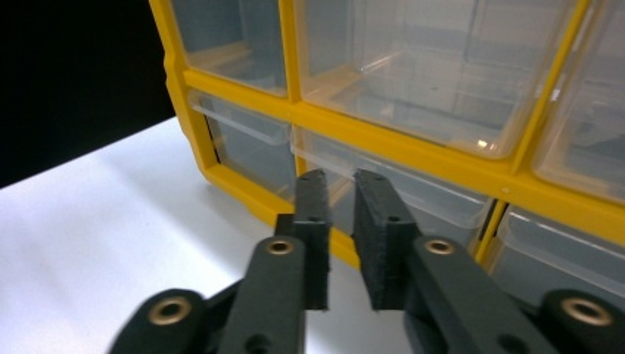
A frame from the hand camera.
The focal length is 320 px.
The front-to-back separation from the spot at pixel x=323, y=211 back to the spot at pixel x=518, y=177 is 39 mm.
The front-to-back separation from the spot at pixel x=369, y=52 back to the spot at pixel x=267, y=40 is 38 mm.
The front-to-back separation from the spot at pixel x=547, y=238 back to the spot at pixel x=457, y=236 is 41 mm.
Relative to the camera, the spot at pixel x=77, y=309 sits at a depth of 228 mm.
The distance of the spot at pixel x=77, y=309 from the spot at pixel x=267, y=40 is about 229 mm.
